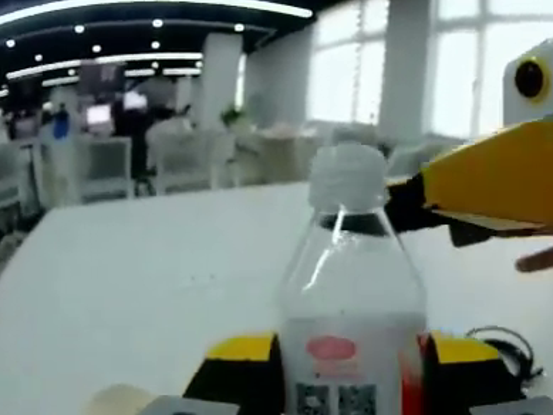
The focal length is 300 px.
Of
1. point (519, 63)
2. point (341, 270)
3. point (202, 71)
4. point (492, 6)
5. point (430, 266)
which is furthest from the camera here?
point (202, 71)

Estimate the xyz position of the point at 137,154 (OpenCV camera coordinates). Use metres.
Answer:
(-1.056, -0.378, 2.058)

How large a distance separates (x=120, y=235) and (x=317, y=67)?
166.75 inches

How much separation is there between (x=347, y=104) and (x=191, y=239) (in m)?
3.492

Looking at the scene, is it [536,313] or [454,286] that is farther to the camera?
[454,286]

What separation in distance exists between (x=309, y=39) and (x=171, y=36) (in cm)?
277.2

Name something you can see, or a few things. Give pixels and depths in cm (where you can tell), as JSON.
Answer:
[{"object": "dark cable", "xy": [509, 347]}, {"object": "pale cup", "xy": [125, 405]}, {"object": "bottle", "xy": [351, 356], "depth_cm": 7.9}, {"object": "desk", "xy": [154, 286], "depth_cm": 49.0}]

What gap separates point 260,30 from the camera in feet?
16.302

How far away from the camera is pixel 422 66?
2.520m

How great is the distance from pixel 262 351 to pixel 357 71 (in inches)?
154.01

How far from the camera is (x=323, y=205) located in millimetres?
108

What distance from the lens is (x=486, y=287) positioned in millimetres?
441

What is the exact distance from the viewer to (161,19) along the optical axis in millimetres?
4064

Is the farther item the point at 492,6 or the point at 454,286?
the point at 492,6

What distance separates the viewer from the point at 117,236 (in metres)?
0.686

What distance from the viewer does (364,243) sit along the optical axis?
9.5cm

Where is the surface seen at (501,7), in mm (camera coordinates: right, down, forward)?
(1789, -1771, 1620)

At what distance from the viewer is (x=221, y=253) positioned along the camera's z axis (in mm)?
620
